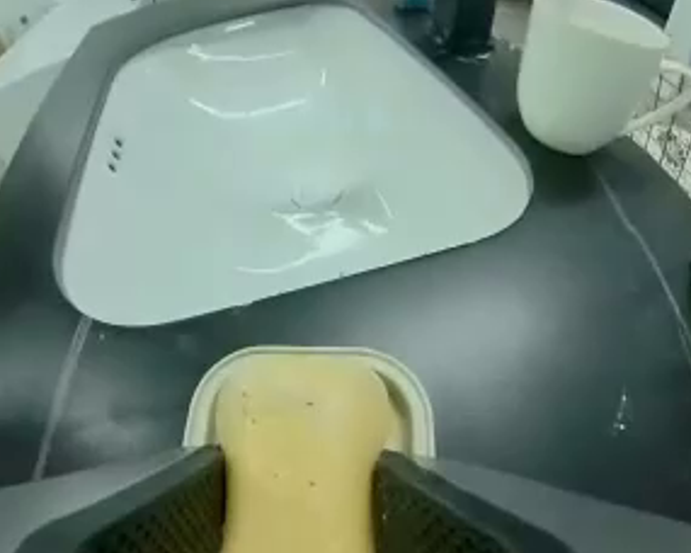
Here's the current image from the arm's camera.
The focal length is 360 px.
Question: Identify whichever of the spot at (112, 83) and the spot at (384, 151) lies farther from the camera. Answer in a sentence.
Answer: Checking the spot at (112, 83) against the spot at (384, 151), the farther from the camera turns out to be the spot at (112, 83).

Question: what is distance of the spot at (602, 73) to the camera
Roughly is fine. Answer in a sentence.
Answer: The spot at (602, 73) appears at a camera distance of 7 inches.

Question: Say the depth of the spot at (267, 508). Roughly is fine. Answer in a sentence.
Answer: Judging by eye, the spot at (267, 508) is 4 inches from the camera.

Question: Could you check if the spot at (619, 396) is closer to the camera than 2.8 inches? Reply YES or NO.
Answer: NO

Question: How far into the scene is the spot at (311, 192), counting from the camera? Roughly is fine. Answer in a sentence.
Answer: In this image, the depth of the spot at (311, 192) is roughly 9 inches.

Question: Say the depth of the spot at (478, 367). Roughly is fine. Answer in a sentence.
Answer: The distance from the camera to the spot at (478, 367) comes out to 7 inches.

